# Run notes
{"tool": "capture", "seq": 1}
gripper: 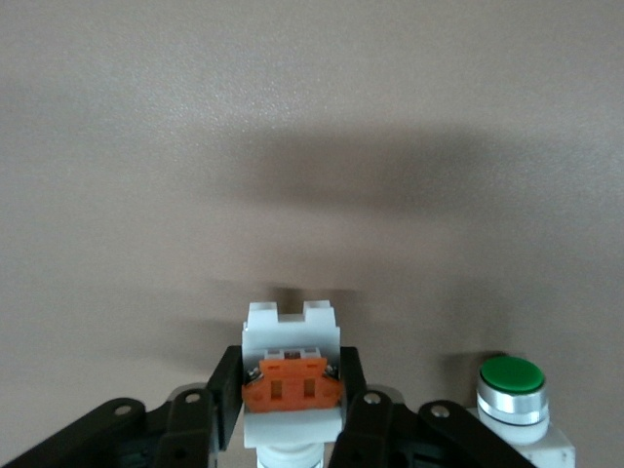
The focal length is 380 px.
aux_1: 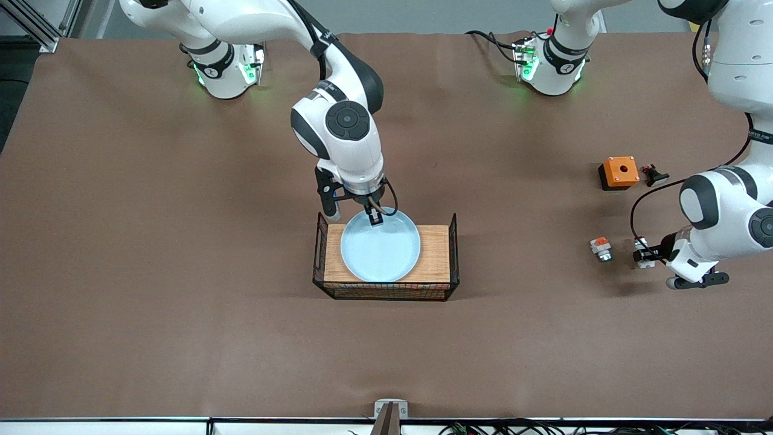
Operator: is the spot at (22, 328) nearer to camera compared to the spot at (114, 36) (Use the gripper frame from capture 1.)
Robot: no
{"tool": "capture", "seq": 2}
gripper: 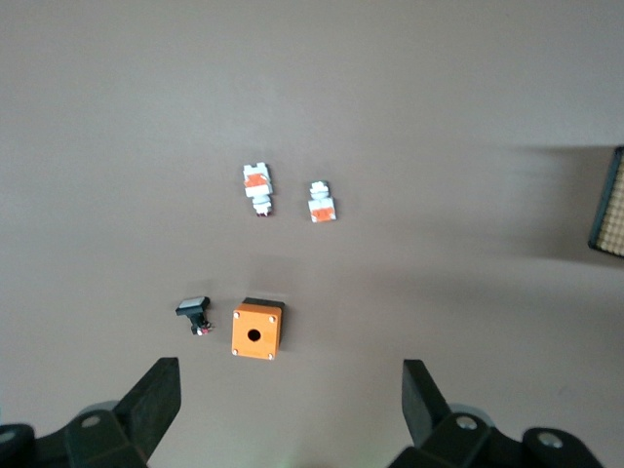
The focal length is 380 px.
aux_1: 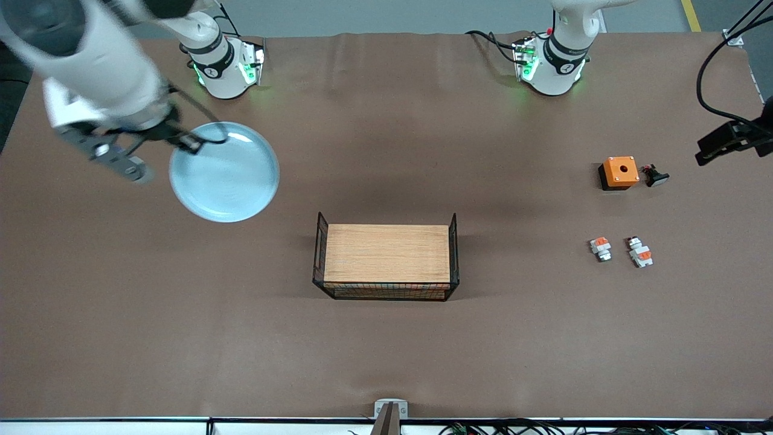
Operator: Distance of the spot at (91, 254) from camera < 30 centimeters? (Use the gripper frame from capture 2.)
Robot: no
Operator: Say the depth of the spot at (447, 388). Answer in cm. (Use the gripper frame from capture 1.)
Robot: 18.4 centimeters or so.
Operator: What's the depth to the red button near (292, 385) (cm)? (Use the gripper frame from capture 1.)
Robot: Looks like 14.0 centimeters.
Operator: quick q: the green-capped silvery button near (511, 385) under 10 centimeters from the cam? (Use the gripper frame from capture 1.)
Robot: no
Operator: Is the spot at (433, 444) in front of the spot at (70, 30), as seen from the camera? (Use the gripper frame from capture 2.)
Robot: yes
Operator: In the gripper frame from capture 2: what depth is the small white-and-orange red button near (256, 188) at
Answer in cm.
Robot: Close to 59.7 centimeters.
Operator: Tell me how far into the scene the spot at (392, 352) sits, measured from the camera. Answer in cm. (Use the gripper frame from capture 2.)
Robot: It's about 65.2 centimeters away.
